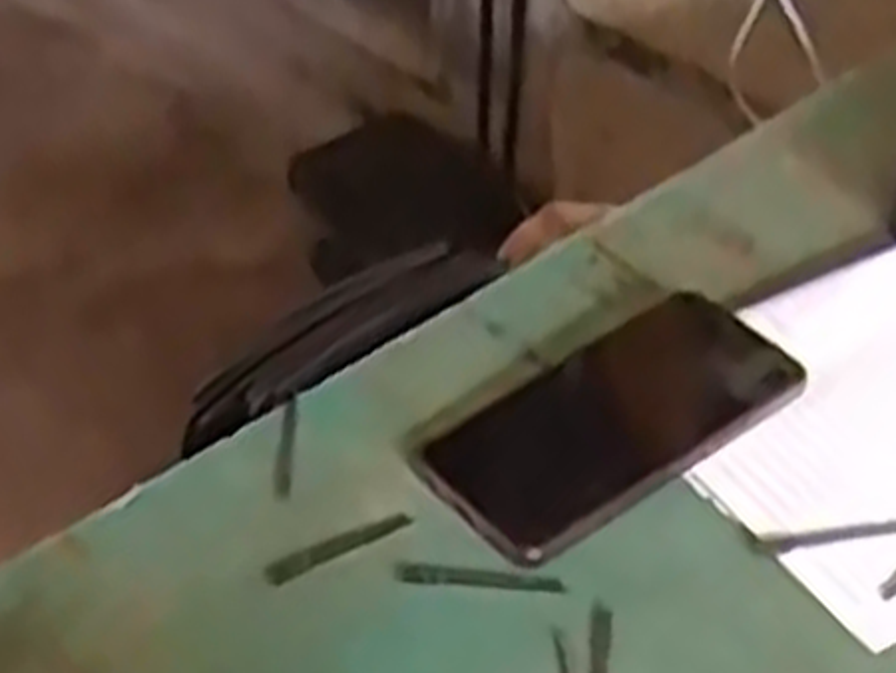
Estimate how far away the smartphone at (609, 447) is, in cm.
66.0
